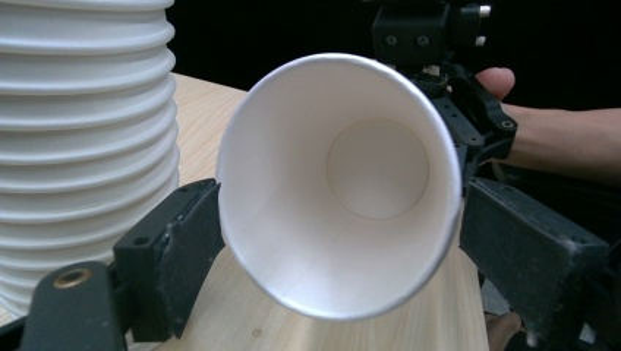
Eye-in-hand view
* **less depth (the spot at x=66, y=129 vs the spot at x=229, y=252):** The spot at x=66, y=129.
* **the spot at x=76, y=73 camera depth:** 4 inches.
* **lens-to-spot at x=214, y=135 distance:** 16 inches.
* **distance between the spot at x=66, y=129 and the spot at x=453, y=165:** 5 inches.
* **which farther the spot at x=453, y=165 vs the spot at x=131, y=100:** The spot at x=131, y=100.
